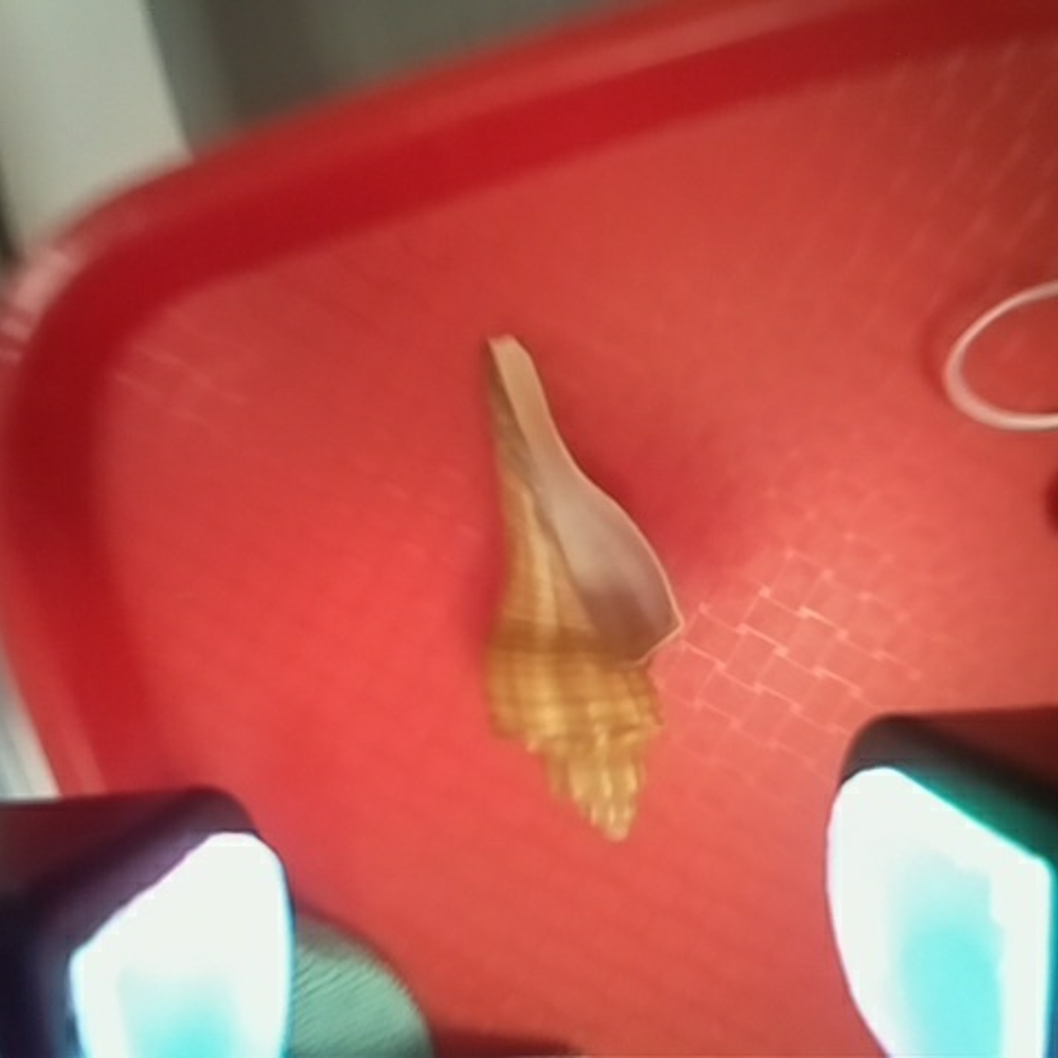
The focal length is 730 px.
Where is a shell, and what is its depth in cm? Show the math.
Position in the image: (569, 607)
Edges: (501, 588), (668, 588)
Apparent span = 668 - 501 = 167 px
True span ~ 2.6 cm
Distance = focal length * true span / apparent span = 730 * 2.6 / 167 = 11.4 cm
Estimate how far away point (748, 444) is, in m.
0.13
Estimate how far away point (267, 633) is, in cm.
13.7
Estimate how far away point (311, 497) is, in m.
0.13
